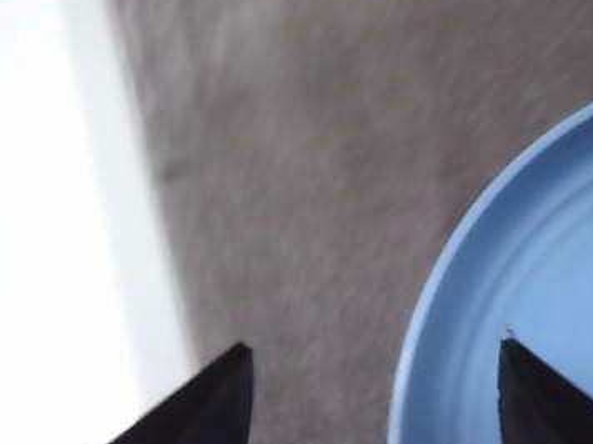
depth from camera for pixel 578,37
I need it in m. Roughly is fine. About 0.21 m
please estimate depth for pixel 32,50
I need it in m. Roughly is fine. About 0.24 m
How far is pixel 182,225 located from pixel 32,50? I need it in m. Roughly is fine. About 0.08 m
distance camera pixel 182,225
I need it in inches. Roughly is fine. About 9 in
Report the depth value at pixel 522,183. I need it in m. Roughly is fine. About 0.18 m
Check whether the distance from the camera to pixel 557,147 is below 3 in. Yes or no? No
